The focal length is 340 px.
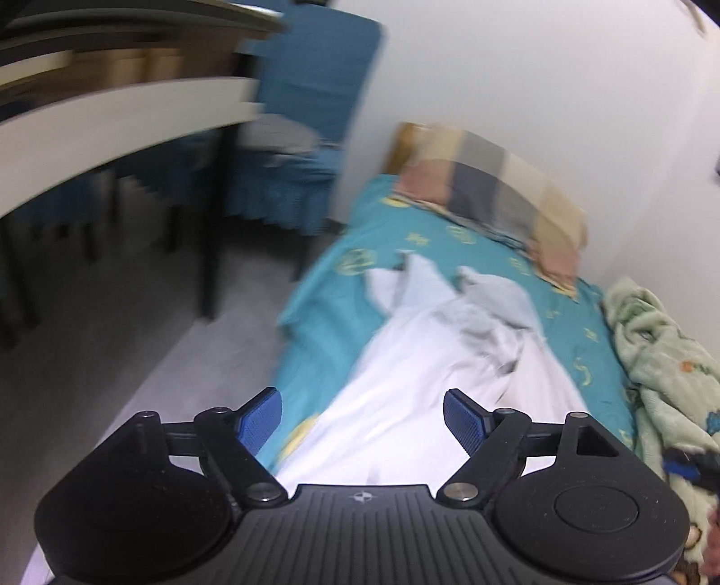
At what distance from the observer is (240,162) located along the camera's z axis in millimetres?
805

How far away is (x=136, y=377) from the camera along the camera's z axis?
67.8 centimetres

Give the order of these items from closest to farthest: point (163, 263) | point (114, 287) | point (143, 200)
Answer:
point (114, 287)
point (163, 263)
point (143, 200)

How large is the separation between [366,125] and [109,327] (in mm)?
1098

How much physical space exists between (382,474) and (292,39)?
4.204 feet

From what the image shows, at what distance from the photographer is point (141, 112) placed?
29.1 centimetres

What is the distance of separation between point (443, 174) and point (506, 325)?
0.602 metres

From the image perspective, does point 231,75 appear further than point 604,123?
No

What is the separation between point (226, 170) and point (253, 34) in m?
0.287

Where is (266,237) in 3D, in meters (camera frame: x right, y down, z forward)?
(-0.377, -0.295, 1.250)

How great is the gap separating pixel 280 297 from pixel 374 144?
2.207 feet

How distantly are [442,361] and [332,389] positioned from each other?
0.461 ft

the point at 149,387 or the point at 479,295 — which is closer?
the point at 479,295

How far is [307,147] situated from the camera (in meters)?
0.879

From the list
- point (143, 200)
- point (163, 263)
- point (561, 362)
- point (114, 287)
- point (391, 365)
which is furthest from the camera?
point (143, 200)

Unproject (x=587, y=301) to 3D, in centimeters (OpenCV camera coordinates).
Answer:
(75.3, -4.2, 94.9)

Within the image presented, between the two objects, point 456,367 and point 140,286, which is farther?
point 140,286

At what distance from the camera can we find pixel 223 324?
0.893 m

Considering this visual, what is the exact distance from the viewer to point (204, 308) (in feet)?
2.769

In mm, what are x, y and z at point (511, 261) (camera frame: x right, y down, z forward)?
(421, -150, 887)

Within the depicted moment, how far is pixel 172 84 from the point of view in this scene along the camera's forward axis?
12.22 inches

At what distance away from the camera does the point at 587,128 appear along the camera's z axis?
0.924m

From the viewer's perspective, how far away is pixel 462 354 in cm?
41.0
